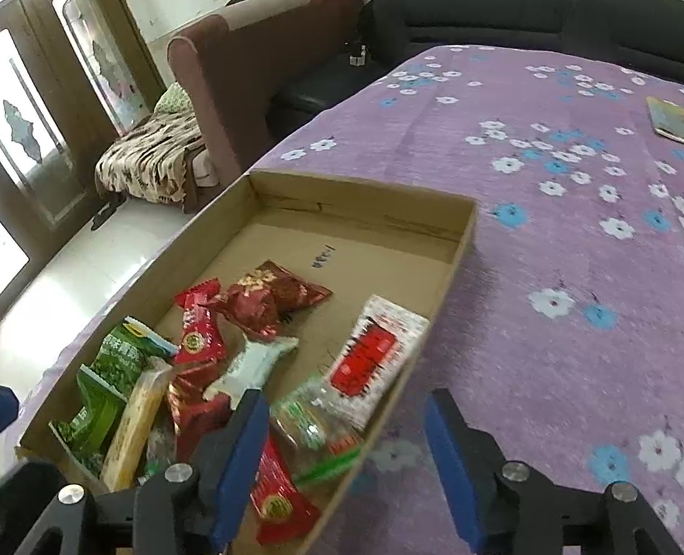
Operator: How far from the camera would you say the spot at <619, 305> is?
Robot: 7.5 inches
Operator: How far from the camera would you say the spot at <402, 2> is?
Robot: 49.7 inches
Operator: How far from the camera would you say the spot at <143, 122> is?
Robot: 95.0 inches
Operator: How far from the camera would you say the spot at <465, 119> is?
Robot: 15.0 inches
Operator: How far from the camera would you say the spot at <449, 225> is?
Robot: 9.8 inches
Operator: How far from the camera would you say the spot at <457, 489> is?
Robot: 3.0 inches
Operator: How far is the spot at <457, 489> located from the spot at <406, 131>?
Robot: 14.6 inches
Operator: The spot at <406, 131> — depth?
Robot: 15.0 inches
